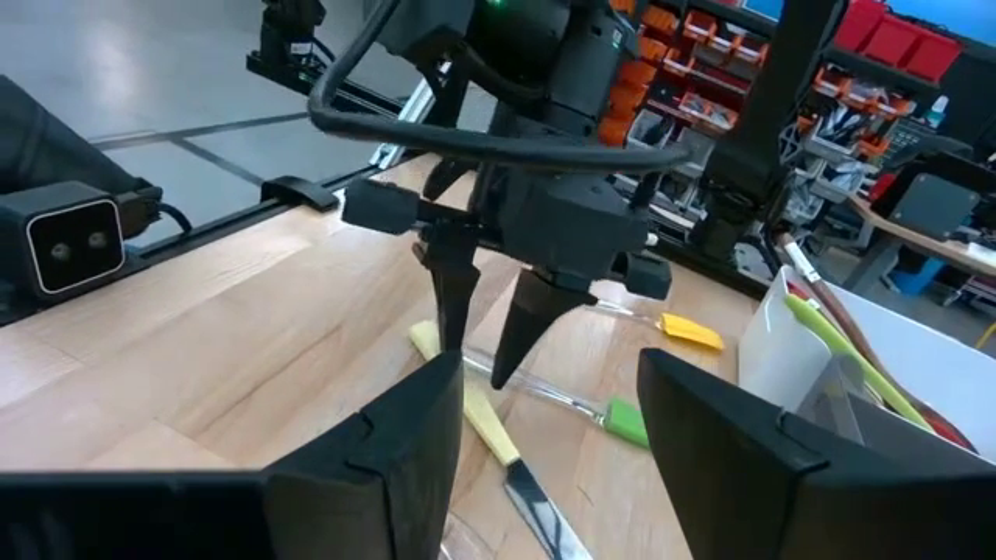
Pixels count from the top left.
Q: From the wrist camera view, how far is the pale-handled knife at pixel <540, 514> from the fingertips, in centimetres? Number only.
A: 17.0
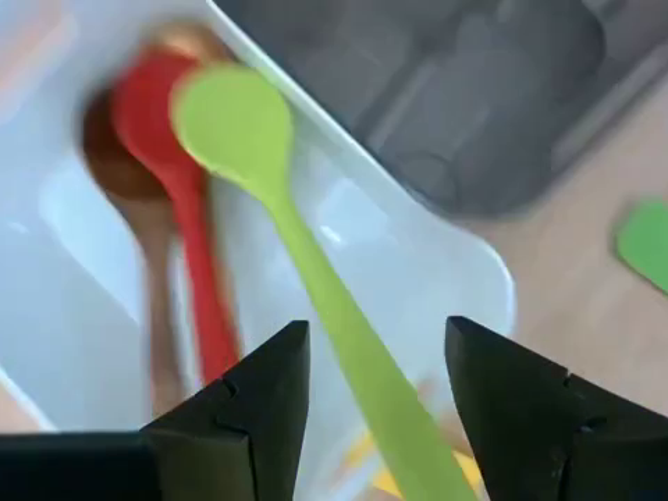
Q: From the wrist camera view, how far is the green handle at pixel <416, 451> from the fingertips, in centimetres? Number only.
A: 3.6
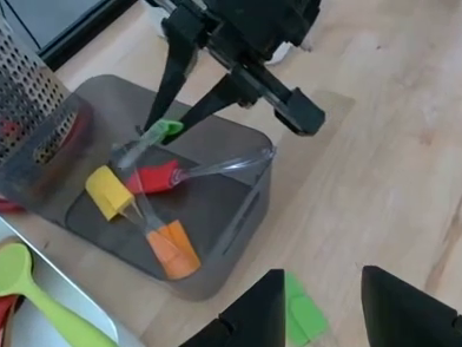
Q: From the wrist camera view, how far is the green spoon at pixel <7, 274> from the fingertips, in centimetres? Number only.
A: 29.7
